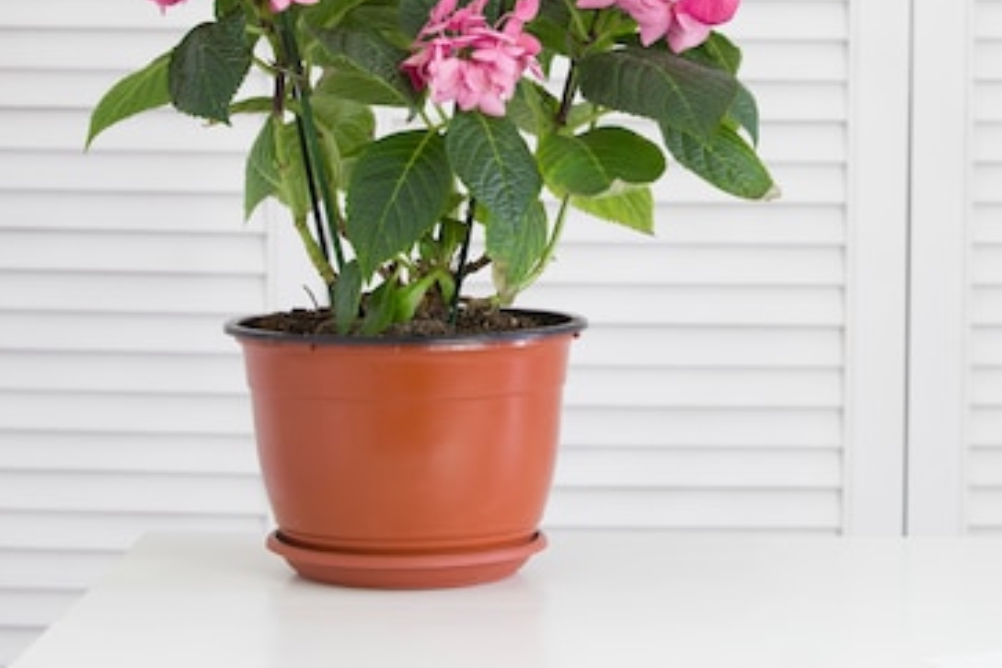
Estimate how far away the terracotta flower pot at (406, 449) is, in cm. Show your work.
Edges: (228, 328), (584, 328)
Real size ≈ 17.8 cm
Apparent size = 584 - 228 = 356 px
Focal length ≈ 4400 px
Distance from the camera = focal length · real size / apparent size = 4400 · 17.8 / 356 = 220.0 cm
